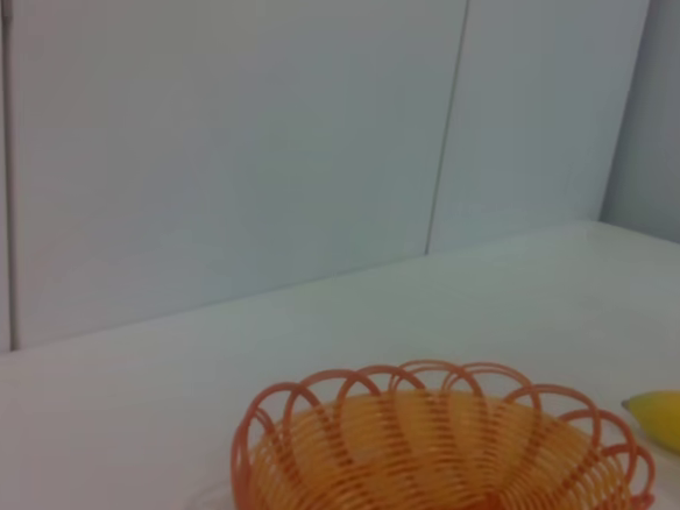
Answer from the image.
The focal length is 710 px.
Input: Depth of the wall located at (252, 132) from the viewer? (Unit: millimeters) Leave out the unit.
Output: 484
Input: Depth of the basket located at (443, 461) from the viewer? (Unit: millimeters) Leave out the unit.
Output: 333
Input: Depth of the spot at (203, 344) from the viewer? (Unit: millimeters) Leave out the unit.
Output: 448
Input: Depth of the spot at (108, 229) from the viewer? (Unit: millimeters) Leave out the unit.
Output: 429
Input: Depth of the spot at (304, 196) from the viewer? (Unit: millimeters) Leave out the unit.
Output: 540
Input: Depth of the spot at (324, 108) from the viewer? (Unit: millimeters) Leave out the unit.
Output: 527
